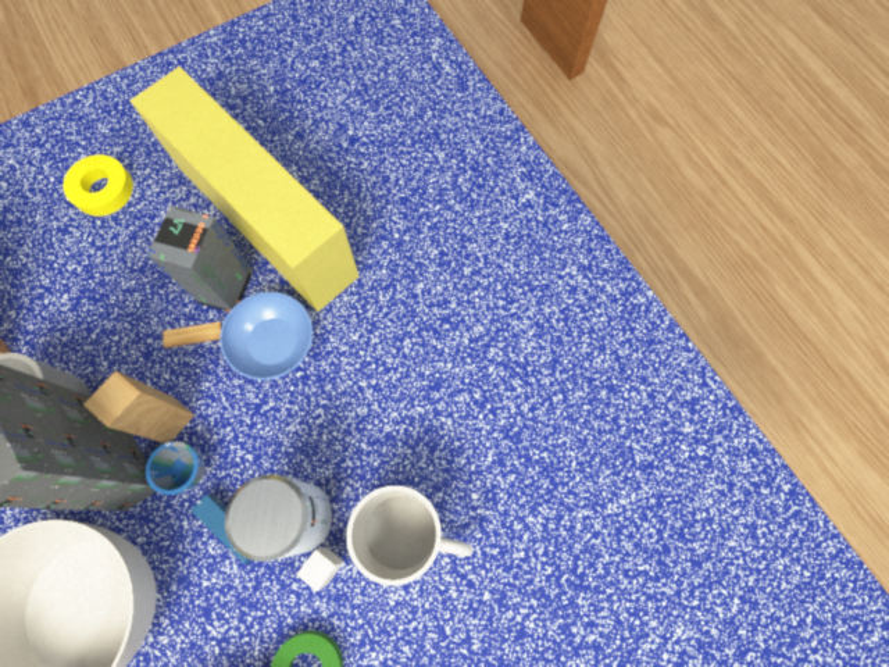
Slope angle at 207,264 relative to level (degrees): 90°
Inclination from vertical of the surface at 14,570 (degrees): 15°
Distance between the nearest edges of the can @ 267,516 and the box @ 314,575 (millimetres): 6mm
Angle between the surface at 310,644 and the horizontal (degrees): 0°
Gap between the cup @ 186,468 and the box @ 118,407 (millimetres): 11mm
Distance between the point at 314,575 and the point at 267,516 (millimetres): 89mm
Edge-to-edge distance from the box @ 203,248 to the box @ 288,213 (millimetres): 20mm
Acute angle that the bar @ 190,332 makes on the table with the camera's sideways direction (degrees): 10°
